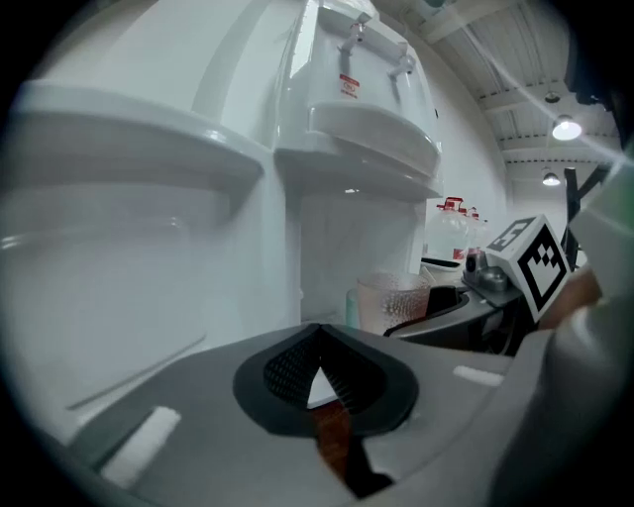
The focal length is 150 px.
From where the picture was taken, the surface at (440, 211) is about 0.771 m away.
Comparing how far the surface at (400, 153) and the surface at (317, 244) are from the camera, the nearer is the surface at (400, 153).
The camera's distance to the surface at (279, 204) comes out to 0.140 m.
